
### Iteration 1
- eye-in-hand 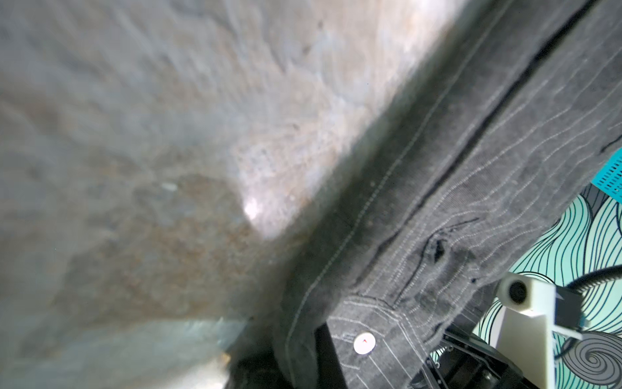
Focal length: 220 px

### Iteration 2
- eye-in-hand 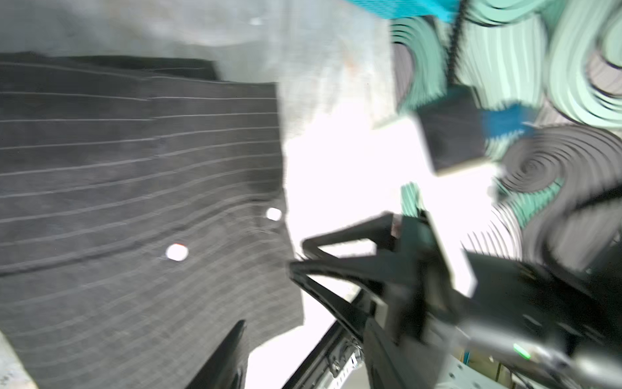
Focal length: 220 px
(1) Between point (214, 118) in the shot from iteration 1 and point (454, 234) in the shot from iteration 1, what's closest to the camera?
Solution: Point (214, 118) in the shot from iteration 1
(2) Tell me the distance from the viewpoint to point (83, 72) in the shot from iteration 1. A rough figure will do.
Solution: Roughly 3 cm
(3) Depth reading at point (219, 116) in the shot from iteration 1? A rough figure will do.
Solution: Roughly 4 cm
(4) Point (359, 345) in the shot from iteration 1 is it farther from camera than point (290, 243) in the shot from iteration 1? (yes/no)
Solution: Yes
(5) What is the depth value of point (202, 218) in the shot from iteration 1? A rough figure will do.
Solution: Roughly 4 cm
